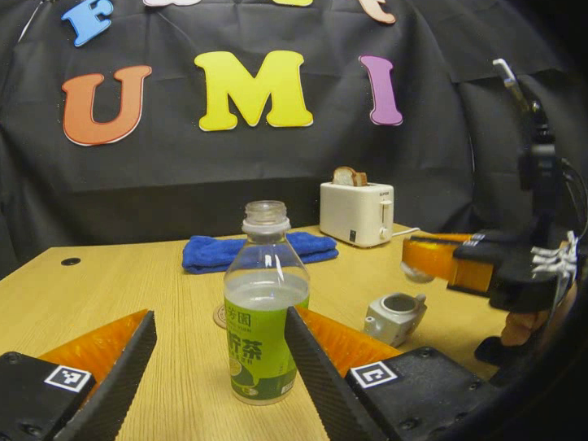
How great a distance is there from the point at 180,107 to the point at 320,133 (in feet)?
1.33

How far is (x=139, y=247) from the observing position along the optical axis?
1.841 feet

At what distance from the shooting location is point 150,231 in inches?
24.05

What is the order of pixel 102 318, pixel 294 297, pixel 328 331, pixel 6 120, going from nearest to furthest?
pixel 328 331 < pixel 294 297 < pixel 102 318 < pixel 6 120

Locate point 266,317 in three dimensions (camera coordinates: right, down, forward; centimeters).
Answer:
(-1.4, 6.9, 15.2)

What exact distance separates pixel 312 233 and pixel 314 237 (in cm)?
13.9

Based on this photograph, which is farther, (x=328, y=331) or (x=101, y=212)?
(x=101, y=212)

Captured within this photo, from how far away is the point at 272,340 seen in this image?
0.519ft

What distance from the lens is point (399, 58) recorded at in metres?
0.75

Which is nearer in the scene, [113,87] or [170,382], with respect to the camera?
[170,382]

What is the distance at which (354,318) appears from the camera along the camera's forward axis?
13.03 inches

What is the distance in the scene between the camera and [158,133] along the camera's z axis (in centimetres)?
56.2

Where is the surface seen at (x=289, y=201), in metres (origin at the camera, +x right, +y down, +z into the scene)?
(-0.013, -0.060, 0.732)

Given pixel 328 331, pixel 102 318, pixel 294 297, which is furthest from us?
pixel 102 318

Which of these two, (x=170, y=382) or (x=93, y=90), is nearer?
(x=170, y=382)

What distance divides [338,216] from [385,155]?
0.33m

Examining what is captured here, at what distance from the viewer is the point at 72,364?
0.06 meters

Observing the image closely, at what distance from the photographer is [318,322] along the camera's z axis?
136 mm

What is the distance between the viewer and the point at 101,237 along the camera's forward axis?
564 mm

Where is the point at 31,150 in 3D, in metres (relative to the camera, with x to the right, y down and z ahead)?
(-0.729, -0.231, 0.427)

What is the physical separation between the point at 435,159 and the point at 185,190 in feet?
2.74

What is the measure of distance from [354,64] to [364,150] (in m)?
0.34

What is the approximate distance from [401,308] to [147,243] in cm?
60.5
